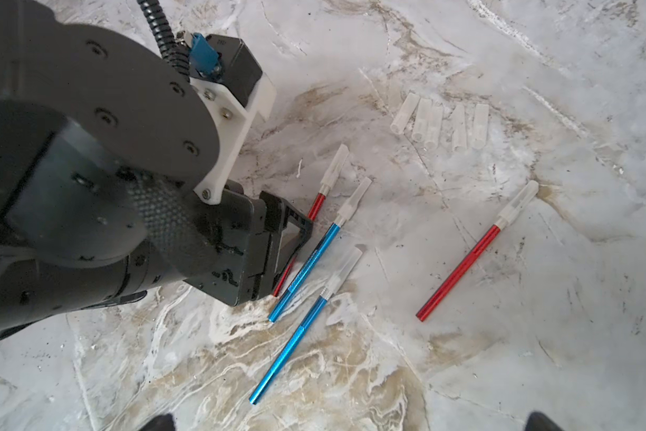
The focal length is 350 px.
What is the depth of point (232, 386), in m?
0.290
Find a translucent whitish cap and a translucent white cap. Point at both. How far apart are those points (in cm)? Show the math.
Translucent whitish cap: pixel (355, 252), depth ~ 30.6 cm
Translucent white cap: pixel (528, 193), depth ~ 28.9 cm
Difference across the image ~ 14.8 cm
Depth difference = 30.6 - 28.9 = 1.7 cm
Straight-line distance = sqrt(difference across the image**2 + depth difference**2) = sqrt(14.8**2 + 1.7**2) = 14.9 cm
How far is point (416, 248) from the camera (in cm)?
29.9
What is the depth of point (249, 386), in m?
0.288
